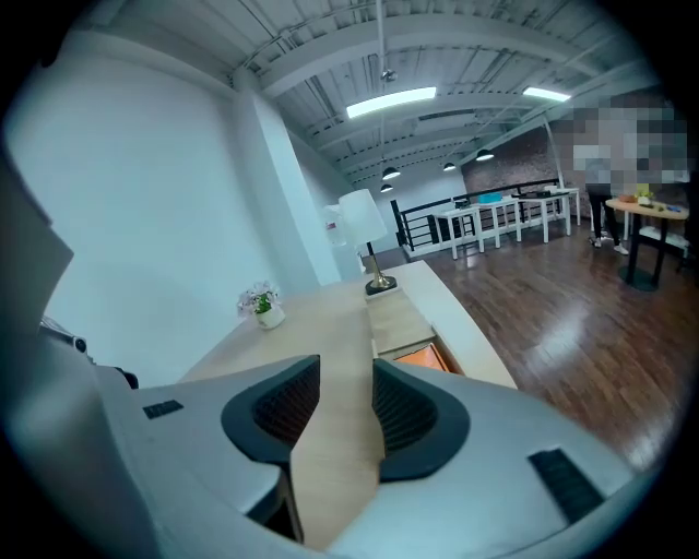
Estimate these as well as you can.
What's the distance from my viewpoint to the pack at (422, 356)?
0.22 m

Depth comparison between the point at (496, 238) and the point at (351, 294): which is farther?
the point at (496, 238)

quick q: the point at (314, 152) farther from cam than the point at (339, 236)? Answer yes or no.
yes

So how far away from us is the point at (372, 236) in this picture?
0.54 m

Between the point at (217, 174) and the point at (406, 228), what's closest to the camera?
the point at (217, 174)

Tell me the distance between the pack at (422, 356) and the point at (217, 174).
1.38 m

